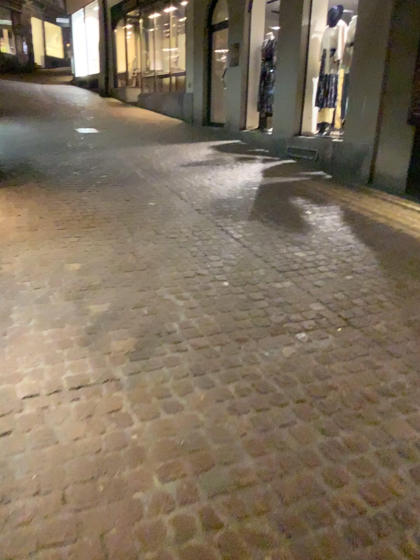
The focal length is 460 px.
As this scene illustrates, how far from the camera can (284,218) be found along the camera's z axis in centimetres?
451

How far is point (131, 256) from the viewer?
3449 mm

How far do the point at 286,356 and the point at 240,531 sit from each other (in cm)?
105

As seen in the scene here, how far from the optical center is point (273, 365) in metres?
2.29

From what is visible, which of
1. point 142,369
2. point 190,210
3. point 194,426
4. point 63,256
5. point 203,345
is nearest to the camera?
point 194,426

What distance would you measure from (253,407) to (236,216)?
2.74 m

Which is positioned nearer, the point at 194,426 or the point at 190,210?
the point at 194,426

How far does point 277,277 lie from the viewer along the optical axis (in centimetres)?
327

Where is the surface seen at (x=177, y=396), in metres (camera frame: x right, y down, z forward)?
(-0.14, 0.53, 2.03)

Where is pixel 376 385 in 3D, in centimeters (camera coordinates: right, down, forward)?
(79, 53, 220)

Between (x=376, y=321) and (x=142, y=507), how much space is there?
5.99ft

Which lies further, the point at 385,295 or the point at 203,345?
the point at 385,295

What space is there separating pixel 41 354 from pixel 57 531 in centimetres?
99

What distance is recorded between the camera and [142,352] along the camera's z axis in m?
2.32

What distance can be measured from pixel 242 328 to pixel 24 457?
1.32 m

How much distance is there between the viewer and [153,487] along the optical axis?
62.3 inches

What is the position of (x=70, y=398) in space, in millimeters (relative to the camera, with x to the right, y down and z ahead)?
(-592, 528, 1970)

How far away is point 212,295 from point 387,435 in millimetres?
1373

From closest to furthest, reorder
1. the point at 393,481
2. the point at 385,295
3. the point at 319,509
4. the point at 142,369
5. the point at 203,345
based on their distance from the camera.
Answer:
the point at 319,509 → the point at 393,481 → the point at 142,369 → the point at 203,345 → the point at 385,295

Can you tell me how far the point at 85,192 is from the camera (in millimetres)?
4973

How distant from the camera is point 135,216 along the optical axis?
4332 millimetres

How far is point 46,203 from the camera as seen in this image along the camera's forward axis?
4551mm

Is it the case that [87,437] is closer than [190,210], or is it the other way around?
[87,437]
